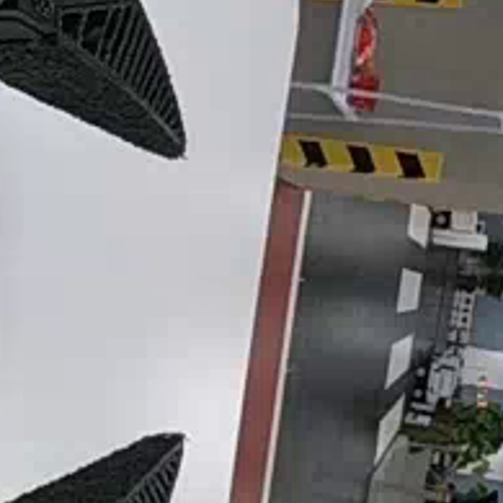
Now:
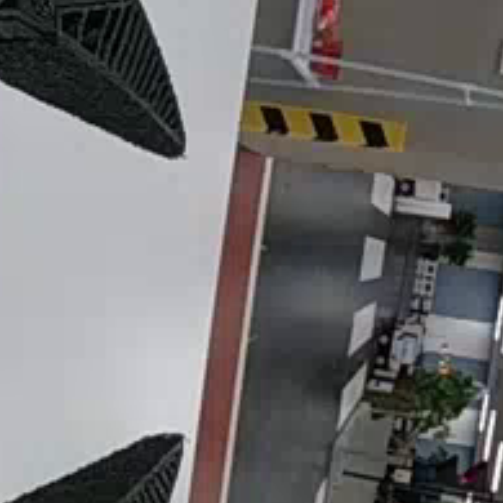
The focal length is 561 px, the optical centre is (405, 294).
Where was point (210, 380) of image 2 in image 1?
[248, 411]
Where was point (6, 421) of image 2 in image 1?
[41, 440]
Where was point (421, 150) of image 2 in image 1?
[459, 180]
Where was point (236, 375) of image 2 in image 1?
[274, 406]
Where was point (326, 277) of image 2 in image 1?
[363, 308]
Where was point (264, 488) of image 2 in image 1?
out of view
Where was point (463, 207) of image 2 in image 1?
[499, 239]
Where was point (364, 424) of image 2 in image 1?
[402, 458]
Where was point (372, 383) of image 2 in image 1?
[410, 416]
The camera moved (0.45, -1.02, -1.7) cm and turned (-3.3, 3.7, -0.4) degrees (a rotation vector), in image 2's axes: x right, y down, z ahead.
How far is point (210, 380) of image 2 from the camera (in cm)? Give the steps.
In image 1: (248, 411)
Lens distortion: small
Corrected for the turn = (248, 411) rotated by (3.3, -3.7, 0.4) degrees = (209, 378)
Disparity in y = 378 - 380 = -2 px, too small to triangulate
Estimated depth ≈ 275.6 cm
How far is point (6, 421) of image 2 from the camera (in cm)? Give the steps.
In image 1: (41, 440)
Lens distortion: too large to triangulate
Estimated depth ≈ 31.9 cm
